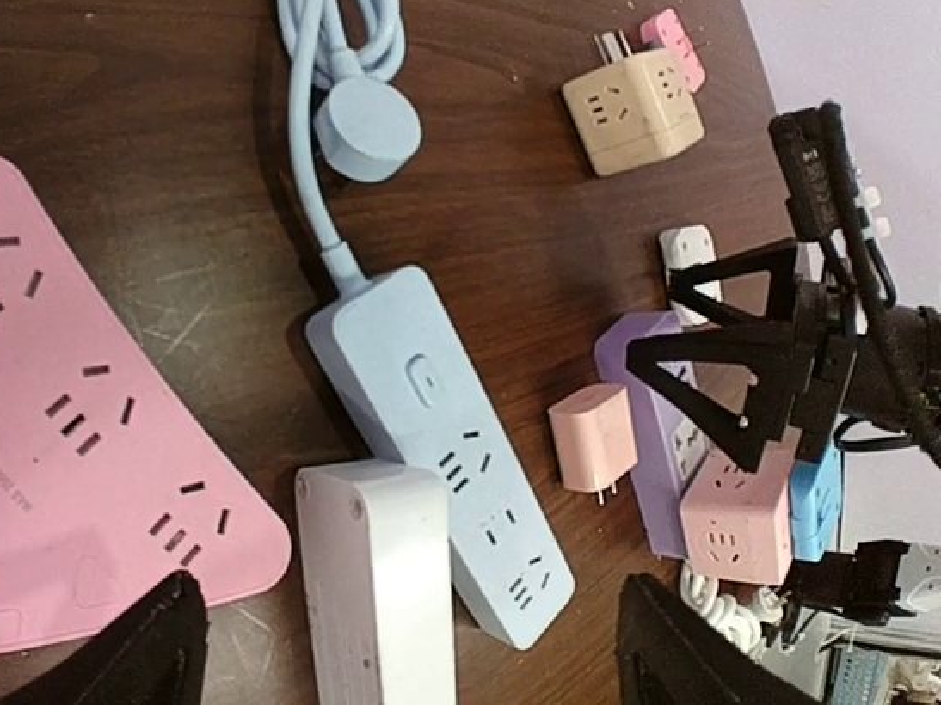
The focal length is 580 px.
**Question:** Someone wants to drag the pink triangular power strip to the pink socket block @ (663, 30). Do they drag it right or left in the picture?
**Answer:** Right.

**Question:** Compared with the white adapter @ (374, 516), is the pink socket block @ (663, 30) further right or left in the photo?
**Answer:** Right.

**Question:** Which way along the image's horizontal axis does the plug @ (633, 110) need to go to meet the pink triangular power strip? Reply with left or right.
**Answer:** Left.

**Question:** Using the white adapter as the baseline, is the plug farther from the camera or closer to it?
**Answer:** Farther.

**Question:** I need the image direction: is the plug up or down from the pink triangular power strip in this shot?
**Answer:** Up.

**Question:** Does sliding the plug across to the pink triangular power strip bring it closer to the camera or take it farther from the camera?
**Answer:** Closer.

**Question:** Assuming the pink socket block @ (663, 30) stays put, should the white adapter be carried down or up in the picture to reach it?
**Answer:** Up.

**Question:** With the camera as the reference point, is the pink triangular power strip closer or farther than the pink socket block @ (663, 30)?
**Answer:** Closer.

